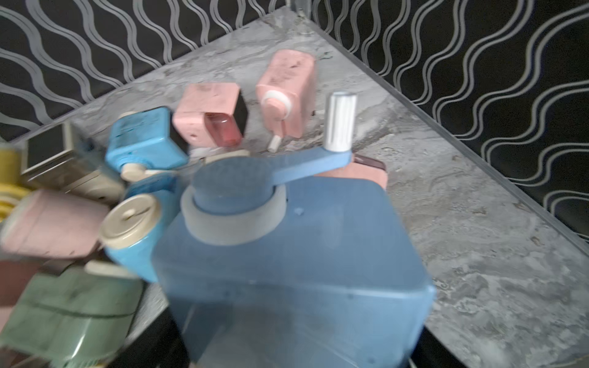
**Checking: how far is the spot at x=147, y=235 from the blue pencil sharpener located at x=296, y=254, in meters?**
0.164 m

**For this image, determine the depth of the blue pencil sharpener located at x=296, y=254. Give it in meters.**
0.058 m

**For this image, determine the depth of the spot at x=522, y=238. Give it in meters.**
0.210 m

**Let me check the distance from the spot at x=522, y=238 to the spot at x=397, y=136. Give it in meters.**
0.159 m

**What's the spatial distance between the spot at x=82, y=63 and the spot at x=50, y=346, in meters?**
0.427 m

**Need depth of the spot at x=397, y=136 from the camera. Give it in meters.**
0.275 m

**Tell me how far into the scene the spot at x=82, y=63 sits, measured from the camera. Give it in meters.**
0.372 m

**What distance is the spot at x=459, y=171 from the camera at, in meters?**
0.245 m

